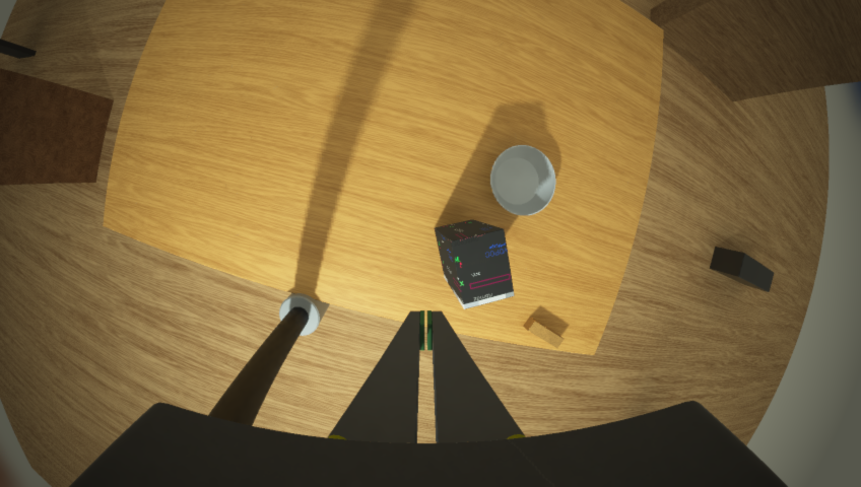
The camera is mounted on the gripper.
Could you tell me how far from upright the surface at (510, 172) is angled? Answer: 90°
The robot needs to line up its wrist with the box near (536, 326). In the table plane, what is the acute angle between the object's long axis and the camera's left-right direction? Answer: 34°
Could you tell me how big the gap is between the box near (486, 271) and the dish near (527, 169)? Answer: 5 cm
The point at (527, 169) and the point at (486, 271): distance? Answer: 29 cm
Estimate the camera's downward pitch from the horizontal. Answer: 80°
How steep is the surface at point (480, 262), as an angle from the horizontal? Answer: 0°
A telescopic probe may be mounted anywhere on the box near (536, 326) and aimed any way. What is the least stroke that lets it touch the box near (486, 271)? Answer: 17 cm
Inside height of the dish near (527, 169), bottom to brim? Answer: 4 cm
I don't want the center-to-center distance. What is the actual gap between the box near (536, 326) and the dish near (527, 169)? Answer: 23 cm
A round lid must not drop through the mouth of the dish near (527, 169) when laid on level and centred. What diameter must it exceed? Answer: 14 cm
